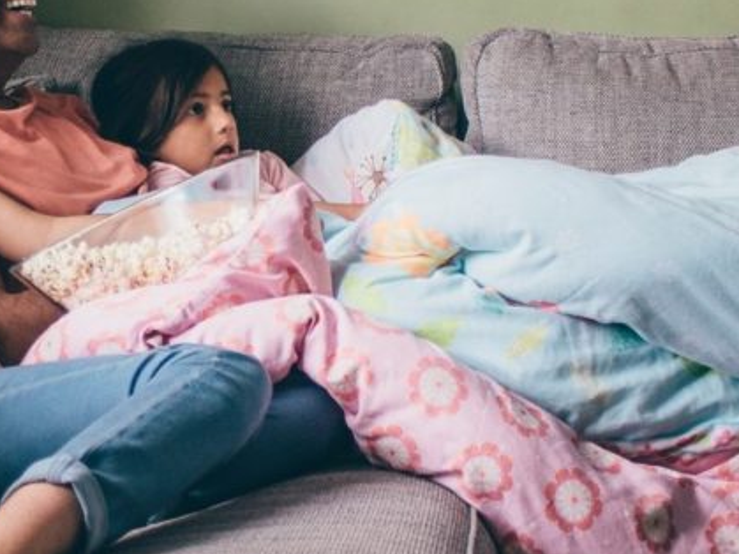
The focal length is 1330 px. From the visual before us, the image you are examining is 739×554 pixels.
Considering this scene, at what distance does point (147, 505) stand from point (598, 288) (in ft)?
1.79

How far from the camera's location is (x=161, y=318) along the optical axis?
1.40 metres

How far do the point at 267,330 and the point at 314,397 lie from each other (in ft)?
0.27

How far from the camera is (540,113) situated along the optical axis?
6.85 feet

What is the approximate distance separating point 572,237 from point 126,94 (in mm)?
839

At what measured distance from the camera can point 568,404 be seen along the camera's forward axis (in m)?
1.38

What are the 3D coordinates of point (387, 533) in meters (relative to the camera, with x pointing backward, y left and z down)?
(-1.10, -0.01, 0.21)

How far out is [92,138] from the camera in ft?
6.23

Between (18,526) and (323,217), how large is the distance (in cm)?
83

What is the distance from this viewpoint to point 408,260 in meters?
1.52

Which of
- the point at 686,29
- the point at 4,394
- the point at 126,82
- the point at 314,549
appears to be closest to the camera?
the point at 314,549

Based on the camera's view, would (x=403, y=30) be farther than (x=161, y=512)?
Yes

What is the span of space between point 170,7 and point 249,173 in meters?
1.00

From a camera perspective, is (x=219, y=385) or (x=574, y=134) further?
(x=574, y=134)

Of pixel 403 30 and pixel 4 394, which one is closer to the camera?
pixel 4 394

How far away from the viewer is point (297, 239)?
1.49 meters

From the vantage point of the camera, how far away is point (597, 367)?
4.60 feet

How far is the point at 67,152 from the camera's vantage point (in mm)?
1831

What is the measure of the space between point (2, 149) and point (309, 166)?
1.69 ft

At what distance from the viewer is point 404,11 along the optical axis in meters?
2.49

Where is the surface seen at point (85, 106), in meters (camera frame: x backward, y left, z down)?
(-2.01, 0.44, -0.26)

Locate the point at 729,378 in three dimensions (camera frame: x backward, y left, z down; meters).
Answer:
(-1.42, -0.38, 0.11)

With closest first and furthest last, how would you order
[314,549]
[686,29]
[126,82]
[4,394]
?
[314,549] < [4,394] < [126,82] < [686,29]
